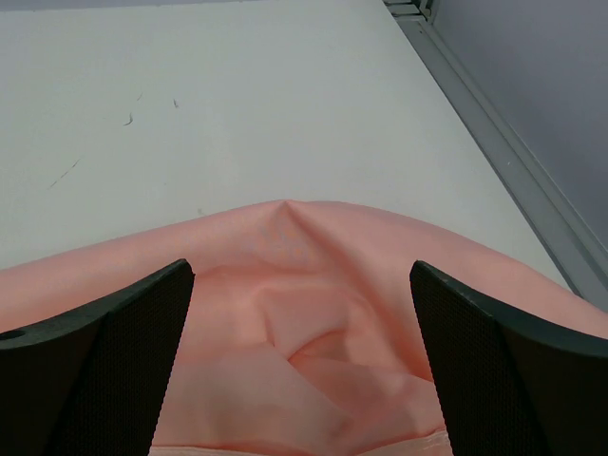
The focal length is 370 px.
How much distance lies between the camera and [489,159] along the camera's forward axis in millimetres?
330

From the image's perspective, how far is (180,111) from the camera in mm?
334

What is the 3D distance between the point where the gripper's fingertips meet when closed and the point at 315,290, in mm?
94

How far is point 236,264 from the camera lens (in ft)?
0.808

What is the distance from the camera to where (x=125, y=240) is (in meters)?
0.241

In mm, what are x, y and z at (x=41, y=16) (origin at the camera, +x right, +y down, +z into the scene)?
(-301, -241, 421)

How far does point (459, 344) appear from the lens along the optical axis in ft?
0.346

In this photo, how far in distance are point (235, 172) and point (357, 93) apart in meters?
0.156

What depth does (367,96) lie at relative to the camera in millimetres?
365

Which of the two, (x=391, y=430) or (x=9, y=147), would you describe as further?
(x=9, y=147)

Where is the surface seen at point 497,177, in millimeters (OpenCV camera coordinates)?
(162, -43, 312)

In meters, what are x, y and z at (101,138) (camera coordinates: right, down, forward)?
(-0.171, -0.075, 0.309)

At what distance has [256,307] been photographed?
230mm

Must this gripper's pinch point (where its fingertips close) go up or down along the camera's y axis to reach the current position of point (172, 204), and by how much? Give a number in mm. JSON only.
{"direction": "up", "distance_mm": 35}

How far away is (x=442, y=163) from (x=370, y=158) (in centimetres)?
6.2

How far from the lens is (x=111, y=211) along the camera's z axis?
266mm

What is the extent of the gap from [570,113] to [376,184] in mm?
197

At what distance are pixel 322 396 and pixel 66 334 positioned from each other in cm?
15.6

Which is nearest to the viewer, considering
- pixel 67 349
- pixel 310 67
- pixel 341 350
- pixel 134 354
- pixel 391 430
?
pixel 67 349

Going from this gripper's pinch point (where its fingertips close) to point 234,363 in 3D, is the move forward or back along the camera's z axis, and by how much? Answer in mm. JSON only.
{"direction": "forward", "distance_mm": 61}

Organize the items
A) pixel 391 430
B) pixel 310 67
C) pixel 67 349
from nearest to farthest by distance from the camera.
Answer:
1. pixel 67 349
2. pixel 391 430
3. pixel 310 67

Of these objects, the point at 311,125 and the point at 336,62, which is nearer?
the point at 311,125

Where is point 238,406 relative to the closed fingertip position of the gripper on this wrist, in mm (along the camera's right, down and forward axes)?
(-33, 77, 48)

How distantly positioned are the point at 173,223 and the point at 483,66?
0.387 m

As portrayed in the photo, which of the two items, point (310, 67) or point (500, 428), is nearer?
point (500, 428)

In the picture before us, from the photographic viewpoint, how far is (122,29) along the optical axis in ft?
1.356

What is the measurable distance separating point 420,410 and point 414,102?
28.0cm
